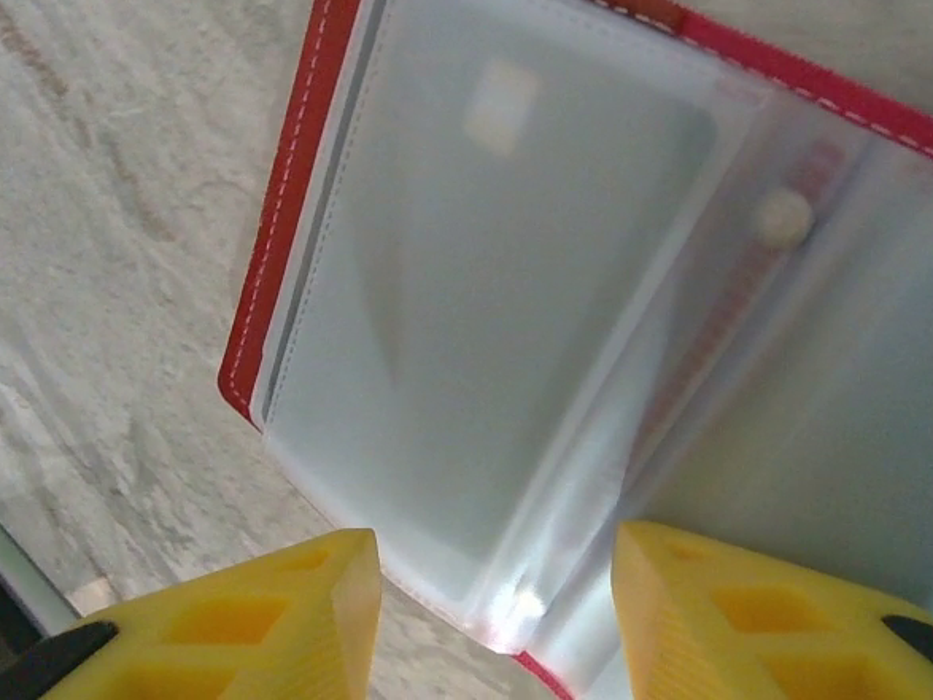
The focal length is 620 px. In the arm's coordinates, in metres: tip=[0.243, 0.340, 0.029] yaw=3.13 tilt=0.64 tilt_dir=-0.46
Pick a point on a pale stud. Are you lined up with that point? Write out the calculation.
Pale stud: pixel (784, 218)
Going straight down, the gripper lands at: (551, 509)
Gap right in the picture ≈ 0.033 m
Gap up in the picture ≈ 0.049 m
Picture right, in the arm's axes = (cos(yaw), sin(yaw)) = (cos(3.13), sin(3.13)) = (-1.000, 0.012)
Picture up, in the arm's axes = (-sin(yaw), cos(yaw)) = (-0.012, -1.000)
Move = gap right × picture right + gap up × picture up = 0.033 × (-1.000, 0.012) + 0.049 × (-0.012, -1.000) = (-0.034, -0.049) m
New position = tip + move = (0.243, 0.340) + (-0.034, -0.049) = (0.209, 0.291) m
Length of the move = √((-0.034)² + (-0.049)²) = 0.060 m
Lined up (within 0.02 m)? 0.060 ≥ 0.02, so no
